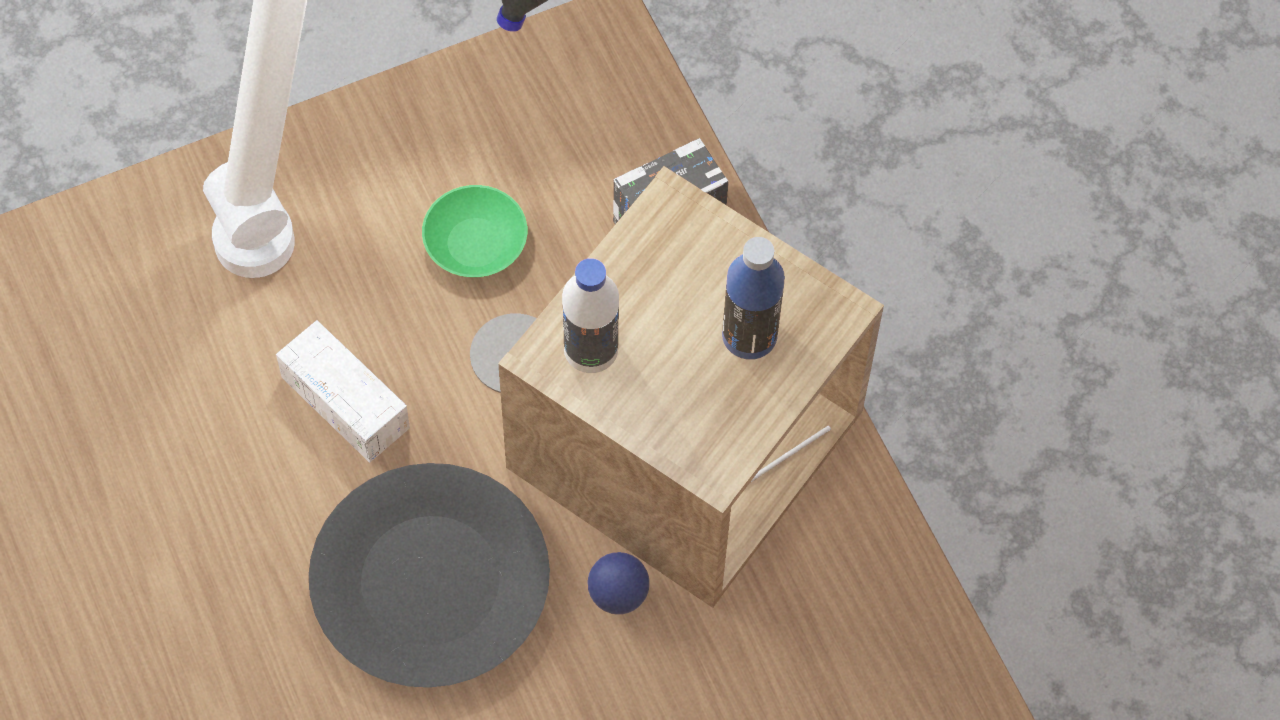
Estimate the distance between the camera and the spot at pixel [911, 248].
4.08 m

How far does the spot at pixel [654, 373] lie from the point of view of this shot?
2.78 m

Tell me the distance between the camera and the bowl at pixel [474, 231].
3.15 m

